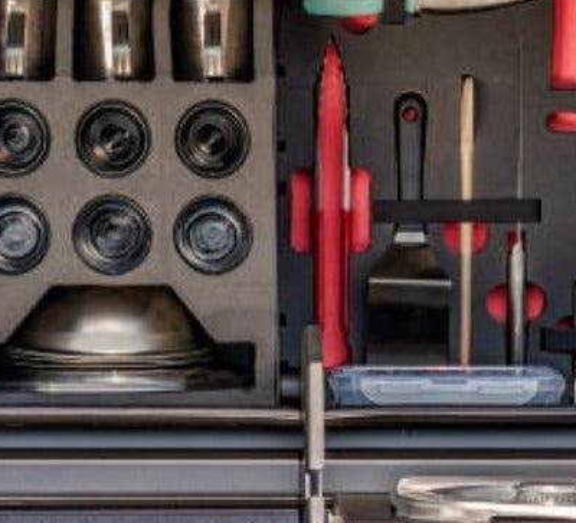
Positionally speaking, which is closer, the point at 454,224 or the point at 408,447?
the point at 408,447

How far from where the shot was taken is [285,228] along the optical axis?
146 inches

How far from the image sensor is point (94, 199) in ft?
11.6

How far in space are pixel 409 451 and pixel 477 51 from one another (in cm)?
97

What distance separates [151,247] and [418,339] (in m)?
0.46

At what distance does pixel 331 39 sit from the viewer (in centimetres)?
375

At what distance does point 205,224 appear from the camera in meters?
3.58

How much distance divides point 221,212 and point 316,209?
0.19m

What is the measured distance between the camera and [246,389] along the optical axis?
353 cm

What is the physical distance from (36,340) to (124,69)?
439 mm

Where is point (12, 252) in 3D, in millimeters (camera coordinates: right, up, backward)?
(-415, 14, -3524)

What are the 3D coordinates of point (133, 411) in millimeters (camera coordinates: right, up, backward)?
(-201, -194, -3045)

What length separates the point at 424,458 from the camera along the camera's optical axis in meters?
2.98

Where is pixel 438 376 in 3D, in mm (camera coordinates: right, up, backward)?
(219, -168, -3379)

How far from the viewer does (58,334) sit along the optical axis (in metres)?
3.52

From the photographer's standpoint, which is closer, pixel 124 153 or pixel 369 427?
pixel 369 427

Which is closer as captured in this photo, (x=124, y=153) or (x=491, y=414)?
(x=491, y=414)

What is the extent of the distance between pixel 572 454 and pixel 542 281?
2.56 feet

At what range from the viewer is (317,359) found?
3028 mm

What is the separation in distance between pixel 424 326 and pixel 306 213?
26 centimetres

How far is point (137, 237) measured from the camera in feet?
11.7
